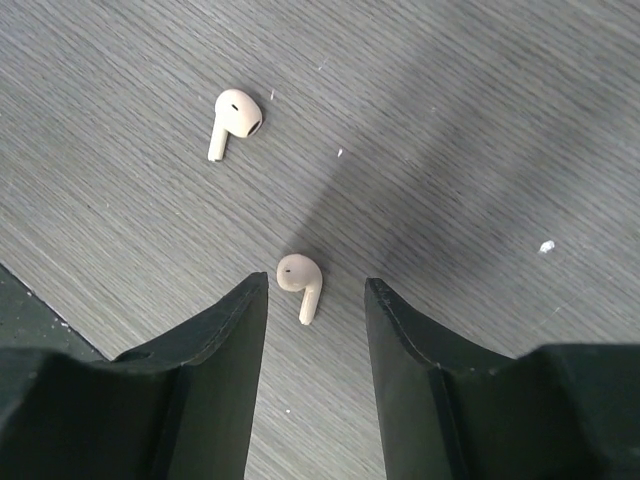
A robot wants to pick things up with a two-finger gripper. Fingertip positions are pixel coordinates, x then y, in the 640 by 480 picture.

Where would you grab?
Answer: [[268, 295], [351, 279]]

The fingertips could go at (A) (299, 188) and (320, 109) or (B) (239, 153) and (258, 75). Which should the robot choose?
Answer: B

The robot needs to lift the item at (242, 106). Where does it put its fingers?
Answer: [[244, 164], [246, 60]]

